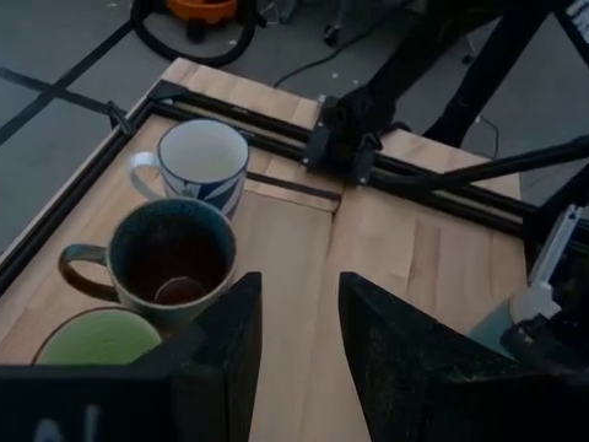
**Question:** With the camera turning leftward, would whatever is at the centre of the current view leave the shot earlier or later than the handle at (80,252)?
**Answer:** Earlier

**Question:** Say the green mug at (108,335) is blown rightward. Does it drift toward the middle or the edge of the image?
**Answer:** The middle

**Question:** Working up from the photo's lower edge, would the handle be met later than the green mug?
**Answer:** Yes

